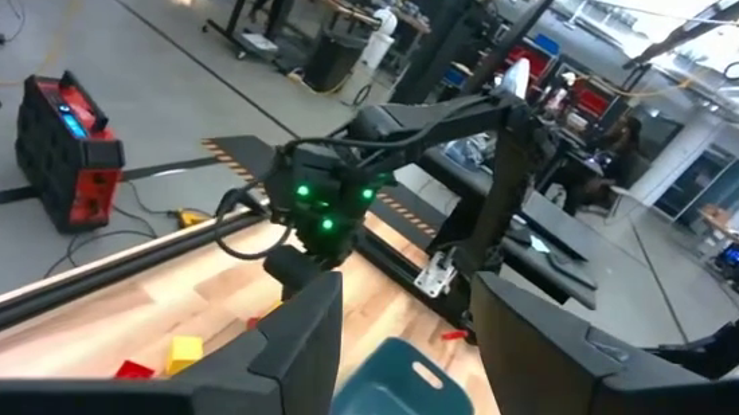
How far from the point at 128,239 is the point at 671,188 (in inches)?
216.97

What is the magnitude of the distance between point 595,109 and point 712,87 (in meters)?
1.19

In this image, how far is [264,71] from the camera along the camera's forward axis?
439.9 centimetres

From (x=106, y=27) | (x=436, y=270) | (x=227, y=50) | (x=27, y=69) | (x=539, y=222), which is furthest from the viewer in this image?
(x=227, y=50)

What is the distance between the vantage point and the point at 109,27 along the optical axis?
133.08 inches

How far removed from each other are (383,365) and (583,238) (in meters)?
1.13

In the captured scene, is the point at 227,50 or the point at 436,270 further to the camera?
the point at 227,50

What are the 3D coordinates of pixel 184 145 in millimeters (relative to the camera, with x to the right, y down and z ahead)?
(-1077, -361, 2537)

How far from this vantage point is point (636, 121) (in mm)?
4589

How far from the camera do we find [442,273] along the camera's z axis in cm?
91.8

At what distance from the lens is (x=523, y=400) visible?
77 millimetres

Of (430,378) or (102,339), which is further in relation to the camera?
(430,378)

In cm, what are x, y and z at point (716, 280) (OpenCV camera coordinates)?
(412.2, 86.1, 510.3)

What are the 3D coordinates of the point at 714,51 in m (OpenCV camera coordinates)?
(3.514, -1.590, 4.411)

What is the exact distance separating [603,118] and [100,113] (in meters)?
4.66

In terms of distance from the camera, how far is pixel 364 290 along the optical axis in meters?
0.78

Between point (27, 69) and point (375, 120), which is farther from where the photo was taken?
point (27, 69)

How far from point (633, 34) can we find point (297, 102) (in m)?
3.55

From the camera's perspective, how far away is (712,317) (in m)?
4.27

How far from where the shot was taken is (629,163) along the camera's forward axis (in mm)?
4576

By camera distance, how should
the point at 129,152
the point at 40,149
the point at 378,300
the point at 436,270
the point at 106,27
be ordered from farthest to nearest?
1. the point at 106,27
2. the point at 129,152
3. the point at 40,149
4. the point at 436,270
5. the point at 378,300

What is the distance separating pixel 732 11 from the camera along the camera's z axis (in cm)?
338.5

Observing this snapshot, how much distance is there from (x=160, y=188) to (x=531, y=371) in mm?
2299
